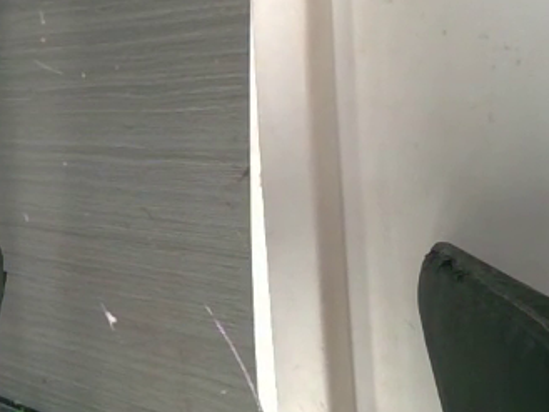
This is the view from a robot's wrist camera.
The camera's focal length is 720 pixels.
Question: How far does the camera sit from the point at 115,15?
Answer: The camera is 20 in from the point at 115,15.

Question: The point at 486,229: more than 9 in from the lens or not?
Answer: no

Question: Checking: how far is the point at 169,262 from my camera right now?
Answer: Roughly 20 in.

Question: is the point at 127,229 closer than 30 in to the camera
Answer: yes

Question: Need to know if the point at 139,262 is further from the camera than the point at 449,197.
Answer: yes

